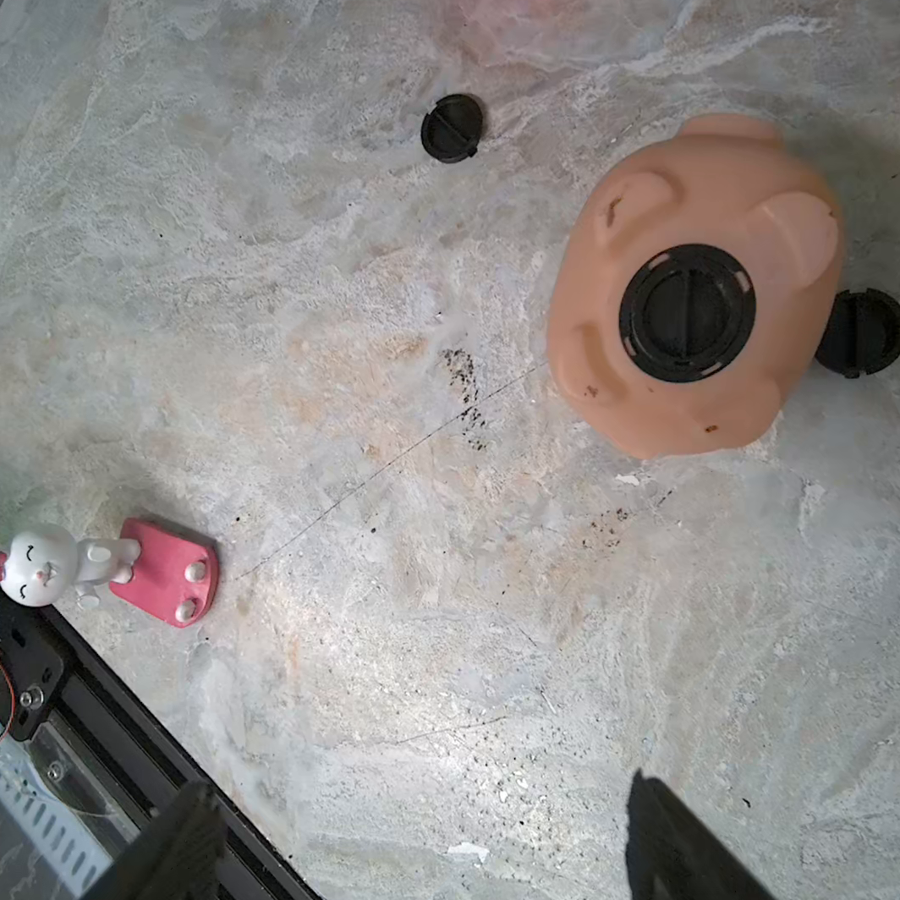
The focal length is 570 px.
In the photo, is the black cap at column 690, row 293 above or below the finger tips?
Above

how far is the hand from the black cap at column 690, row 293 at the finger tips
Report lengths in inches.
Approximately 7.2 in

